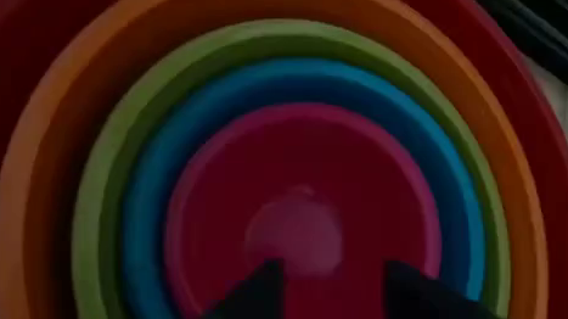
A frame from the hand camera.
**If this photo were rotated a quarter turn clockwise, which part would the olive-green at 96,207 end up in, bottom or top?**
Top.

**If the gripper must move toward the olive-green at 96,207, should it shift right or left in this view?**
Left.

